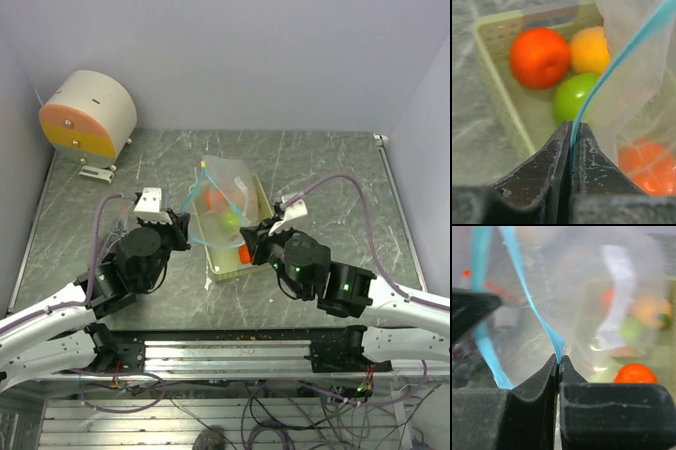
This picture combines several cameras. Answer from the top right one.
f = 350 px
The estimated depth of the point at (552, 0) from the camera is 0.546 m.
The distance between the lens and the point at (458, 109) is 0.421 m.
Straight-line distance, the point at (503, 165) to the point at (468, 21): 0.213 m.
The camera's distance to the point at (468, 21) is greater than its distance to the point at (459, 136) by 0.077 m.
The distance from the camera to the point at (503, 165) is 0.404 m.
